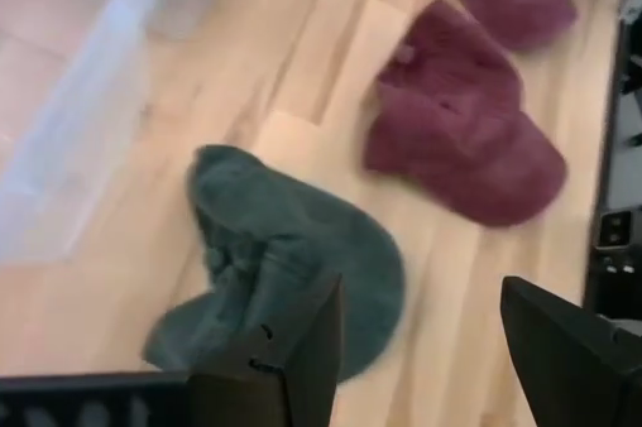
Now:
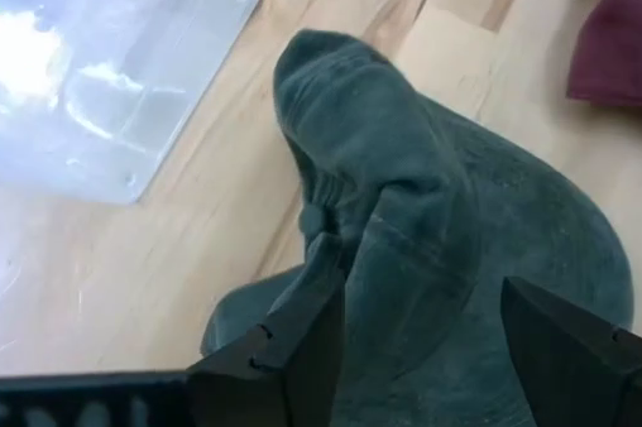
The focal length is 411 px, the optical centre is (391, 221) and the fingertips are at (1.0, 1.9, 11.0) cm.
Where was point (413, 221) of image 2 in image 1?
[289, 255]
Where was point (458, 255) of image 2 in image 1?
[315, 269]
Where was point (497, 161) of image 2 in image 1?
[326, 210]
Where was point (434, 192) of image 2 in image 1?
[298, 239]
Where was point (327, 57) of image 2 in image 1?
[226, 164]
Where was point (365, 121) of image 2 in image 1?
[256, 204]
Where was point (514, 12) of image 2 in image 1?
[329, 113]
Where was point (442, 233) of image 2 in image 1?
[307, 259]
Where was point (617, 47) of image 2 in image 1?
[388, 144]
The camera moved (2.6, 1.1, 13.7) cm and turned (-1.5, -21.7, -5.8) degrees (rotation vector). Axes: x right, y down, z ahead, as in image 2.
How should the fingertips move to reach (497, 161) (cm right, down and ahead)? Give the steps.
Same point in image 1: (326, 210)
Lens distortion: small
Without the rotation = (326, 210) rotated by (1.5, 21.7, 5.8) degrees = (486, 200)
Parallax in y = 200 - 161 = 39 px
Pixels from centre = 200 - 221 = -21 px
Depth = (focal length × move down - pixels from centre × move ahead) / parallax = (411 × 1.1 - (-21) × 13.7) / 39 = (452.1 - (-287.7)) / 39 = 739.8 / 39 = 19.0 cm
Right of the camera = (x - centre x) × depth / focal length = (497 - 391) × 19.0 / 411 = 4.9 cm
Down from the camera = (y - centre y) × depth / focal length = (161 - 221) × 19.0 / 411 = -2.8 cm
Offset = (right, down, depth) - fingertips = (4.9, -2.8, 19.0) - (1.0, 1.9, 11.0) = (3.9, -4.7, 8.0) cm
Between the fingers? no
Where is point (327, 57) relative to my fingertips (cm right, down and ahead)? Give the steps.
Same point in image 1: (226, 164)
Lens distortion: small
Without the rotation = (226, 164) rotated by (1.5, 21.7, 5.8) degrees = (396, 150)
Parallax in y = 150 - 57 = 93 px
Pixels from centre = 150 - 221 = -71 px
Depth = (focal length × move down - pixels from centre × move ahead) / parallax = (411 × 1.1 - (-71) × 13.7) / 93 = (452.1 - (-972.7)) / 93 = 1424.8 / 93 = 15.3 cm
Right of the camera = (x - centre x) × depth / focal length = (327 - 391) × 15.3 / 411 = -2.4 cm
Down from the camera = (y - centre y) × depth / focal length = (57 - 221) × 15.3 / 411 = -6.1 cm
Offset = (right, down, depth) - fingertips = (-2.4, -6.1, 15.3) - (1.0, 1.9, 11.0) = (-3.4, -8.0, 4.3) cm
Between the fingers? no
